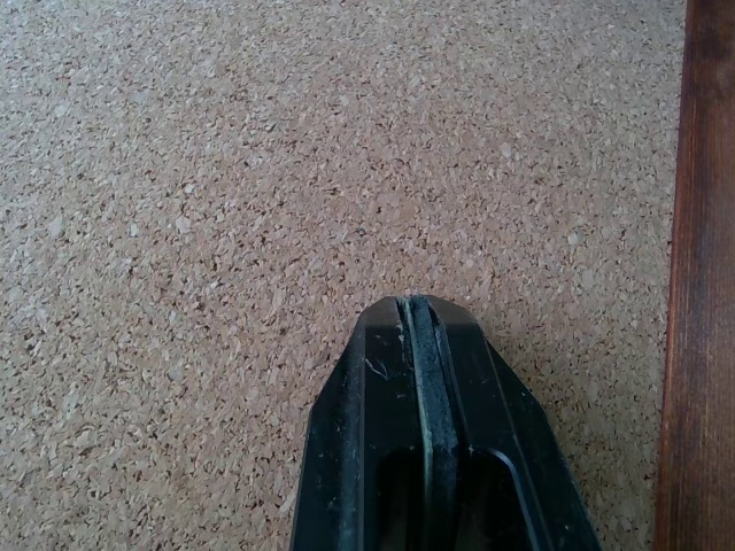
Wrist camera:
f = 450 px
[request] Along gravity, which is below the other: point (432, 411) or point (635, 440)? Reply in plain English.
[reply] It's point (635, 440).
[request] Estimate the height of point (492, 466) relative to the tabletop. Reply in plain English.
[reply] Its height is 3.7 centimetres.
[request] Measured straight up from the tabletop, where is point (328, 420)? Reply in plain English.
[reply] It's 3.1 centimetres up.
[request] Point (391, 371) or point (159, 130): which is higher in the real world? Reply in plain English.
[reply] It's point (391, 371).
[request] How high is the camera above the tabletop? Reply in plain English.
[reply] The camera is at 10.0 centimetres.
